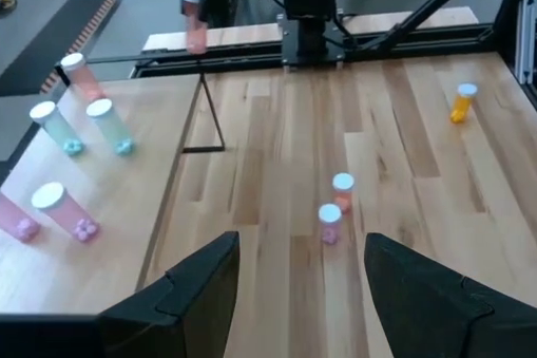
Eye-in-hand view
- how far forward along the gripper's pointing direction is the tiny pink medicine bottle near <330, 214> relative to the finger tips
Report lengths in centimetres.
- Still 27.7cm.
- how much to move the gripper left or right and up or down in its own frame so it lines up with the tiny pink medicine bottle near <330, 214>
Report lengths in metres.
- It's 0.052m to the right and 0.112m down in the gripper's frame.
